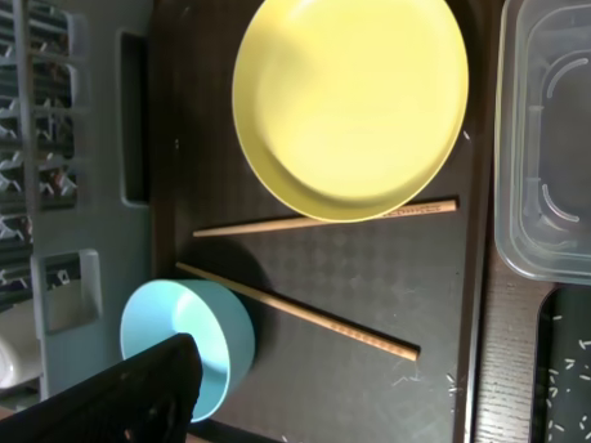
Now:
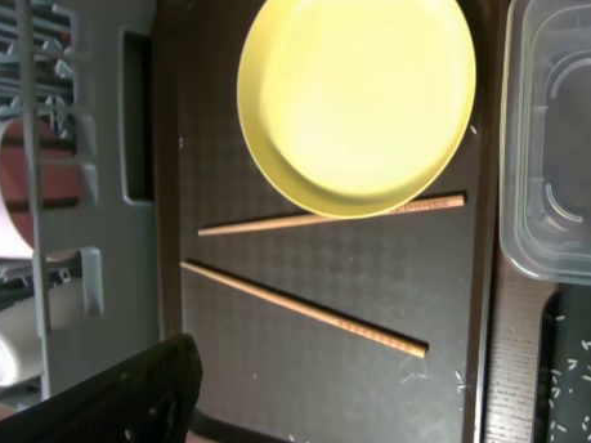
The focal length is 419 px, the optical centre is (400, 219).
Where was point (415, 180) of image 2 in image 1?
[408, 184]
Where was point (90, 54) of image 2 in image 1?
[88, 56]
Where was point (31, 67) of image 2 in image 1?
[29, 69]
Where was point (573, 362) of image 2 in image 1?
[571, 362]
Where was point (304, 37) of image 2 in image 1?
[300, 39]
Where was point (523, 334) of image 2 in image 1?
[520, 334]
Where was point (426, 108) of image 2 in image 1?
[422, 109]
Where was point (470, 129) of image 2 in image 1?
[463, 134]
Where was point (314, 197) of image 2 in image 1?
[308, 201]
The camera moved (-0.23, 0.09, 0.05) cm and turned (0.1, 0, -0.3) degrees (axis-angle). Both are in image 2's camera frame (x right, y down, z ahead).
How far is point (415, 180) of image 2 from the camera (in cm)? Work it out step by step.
Match in image 1: (408, 184)
Lens distortion: small
Without the rotation = (408, 184) rotated by (-0.1, 0, 0.3) degrees = (408, 185)
Shift in x = 408 - 415 = -7 px, too small to triangulate
Estimated depth ≈ 29.6 cm
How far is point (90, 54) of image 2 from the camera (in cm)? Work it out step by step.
Match in image 1: (88, 56)
Lens distortion: small
Without the rotation = (88, 56) rotated by (-0.1, 0, 0.3) degrees = (89, 55)
Shift in x = 89 - 90 = -1 px, too small to triangulate
Estimated depth ≈ 32.8 cm
